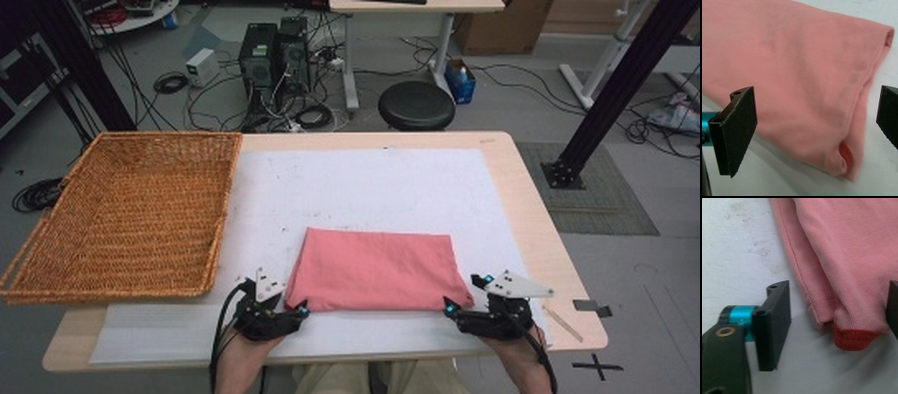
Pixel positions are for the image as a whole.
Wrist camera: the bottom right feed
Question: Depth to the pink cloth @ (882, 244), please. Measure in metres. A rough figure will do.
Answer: ~0.11 metres

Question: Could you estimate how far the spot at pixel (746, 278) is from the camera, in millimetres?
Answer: ~121 millimetres

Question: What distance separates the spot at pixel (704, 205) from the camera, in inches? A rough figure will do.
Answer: ~6 inches

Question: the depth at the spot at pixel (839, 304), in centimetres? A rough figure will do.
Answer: ~9 centimetres

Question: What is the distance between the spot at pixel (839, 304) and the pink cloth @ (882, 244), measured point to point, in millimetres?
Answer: ~51 millimetres

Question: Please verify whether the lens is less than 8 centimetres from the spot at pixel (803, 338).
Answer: no

